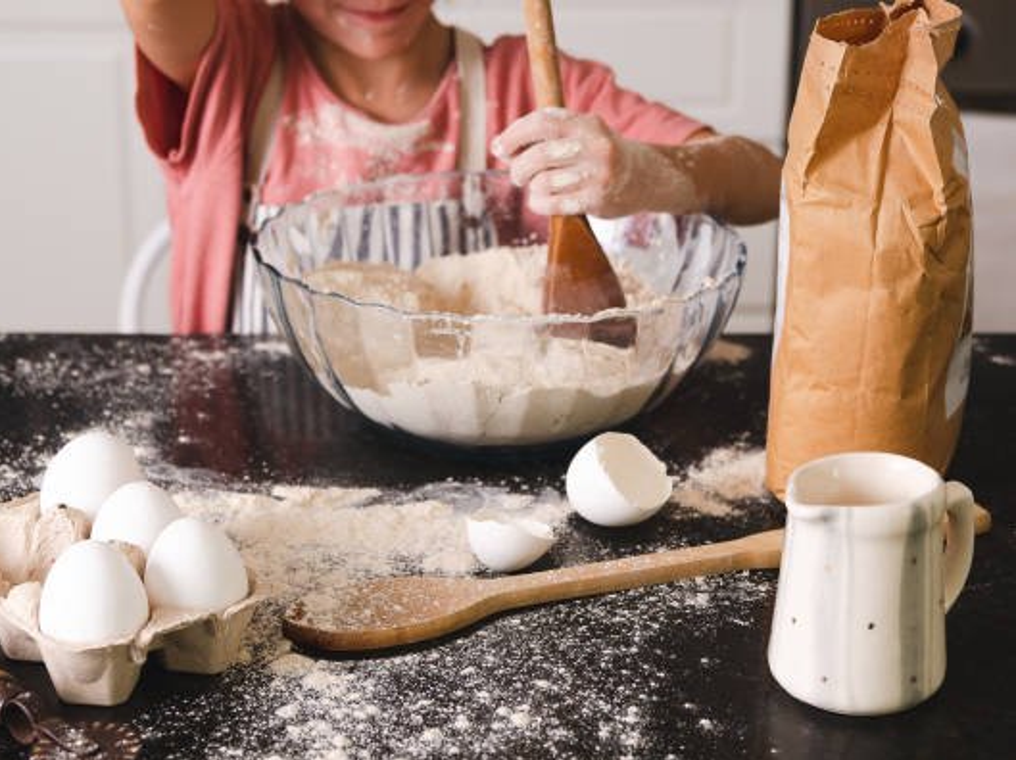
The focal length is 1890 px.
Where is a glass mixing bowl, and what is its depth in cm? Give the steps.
Location: (490, 348)
Endpoints: (264, 290), (717, 332)
Span in pixels = sqrt((717 - 264)^2 + (332 - 290)^2) = 455 px
Actual span ≈ 23.5 cm
Depth = focal length * actual span / span in pixels = 1890 * 23.5 / 455 = 97.6 cm
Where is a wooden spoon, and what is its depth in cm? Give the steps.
Location: (484, 597)
Endpoints: (283, 626), (986, 511)
Span in pixels = sqrt((986 - 283)^2 + (626 - 511)^2) = 712 px
Actual span ≈ 31.2 cm
Depth = focal length * actual span / span in pixels = 1890 * 31.2 / 712 = 82.8 cm
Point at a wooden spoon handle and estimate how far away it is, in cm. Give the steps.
Location: (653, 570)
Endpoints: (492, 597), (988, 513)
Span in pixels = sqrt((988 - 492)^2 + (597 - 513)^2) = 503 px
Actual span ≈ 22.7 cm
Depth = focal length * actual span / span in pixels = 1890 * 22.7 / 503 = 85.3 cm
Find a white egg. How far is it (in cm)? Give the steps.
Location: (93, 595)
Endpoints: (41, 601), (145, 592)
Span in pixels = sqrt((145 - 41)^2 + (601 - 592)^2) = 104 px
Actual span ≈ 4.1 cm
Depth = focal length * actual span / span in pixels = 1890 * 4.1 / 104 = 74.5 cm
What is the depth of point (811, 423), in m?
0.89
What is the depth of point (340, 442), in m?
1.03
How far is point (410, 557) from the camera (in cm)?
88.1
